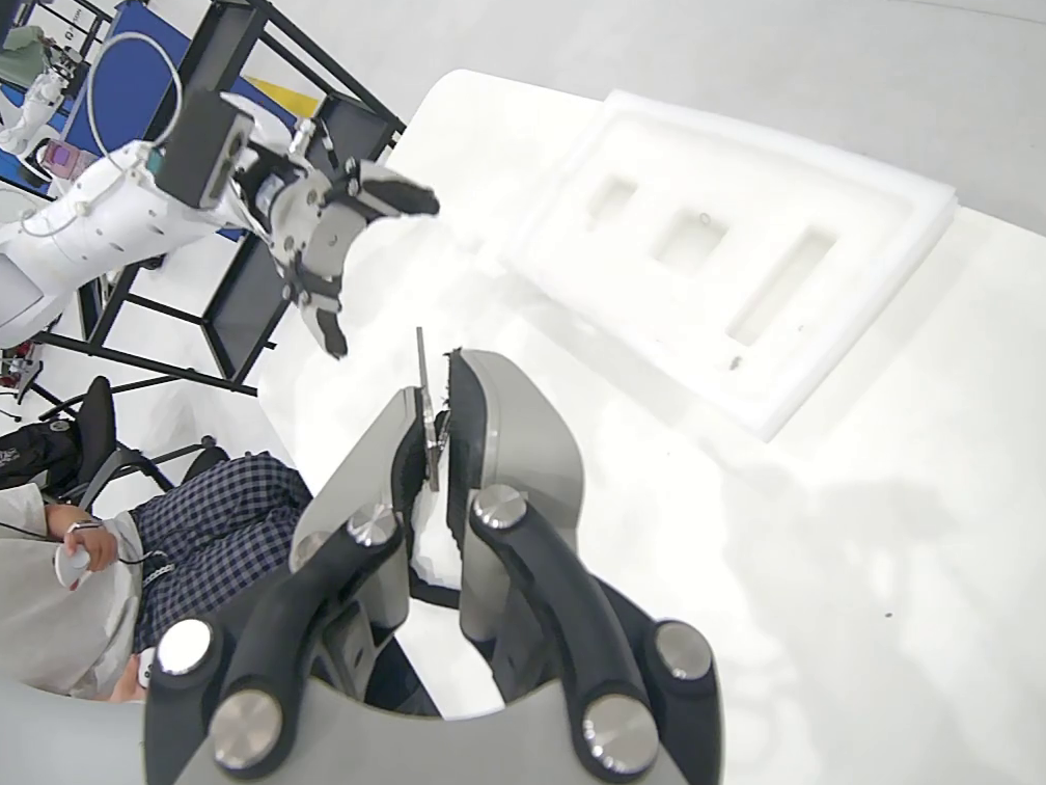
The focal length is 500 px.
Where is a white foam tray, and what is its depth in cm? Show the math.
Location: (741, 253)
Edge pixels: (641, 355), (789, 135)
Size in the image = √((789 − 641)² + (355 − 135)²) = 265 px
Real size ≈ 20.4 cm
Distance = focal length × real size ÷ size in the image = 500 × 20.4 ÷ 265 = 38.5 cm
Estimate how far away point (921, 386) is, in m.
0.32
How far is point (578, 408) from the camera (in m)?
0.47
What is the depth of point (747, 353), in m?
0.36
